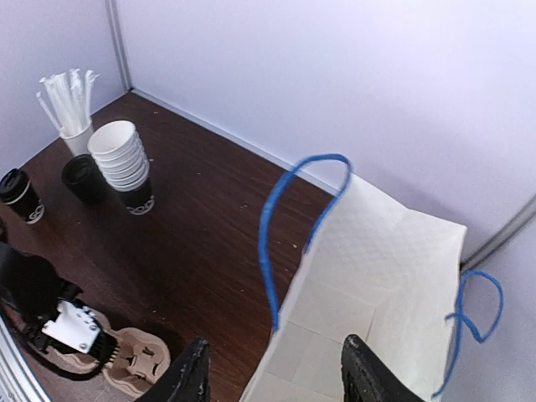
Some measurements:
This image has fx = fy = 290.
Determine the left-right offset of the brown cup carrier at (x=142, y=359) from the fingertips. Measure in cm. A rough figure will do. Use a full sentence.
With respect to the gripper tips, the lateral displacement of the brown cup carrier at (x=142, y=359) is 22 centimetres to the left.
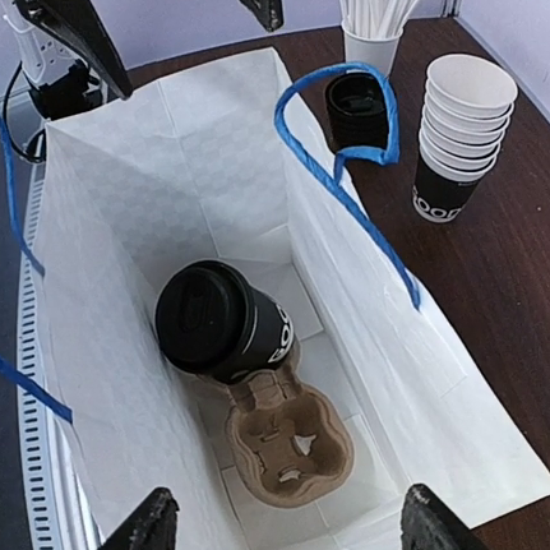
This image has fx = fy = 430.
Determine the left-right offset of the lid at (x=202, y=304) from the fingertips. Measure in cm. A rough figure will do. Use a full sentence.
With respect to the gripper tips, the lateral displacement of the lid at (x=202, y=304) is 6 centimetres to the left.
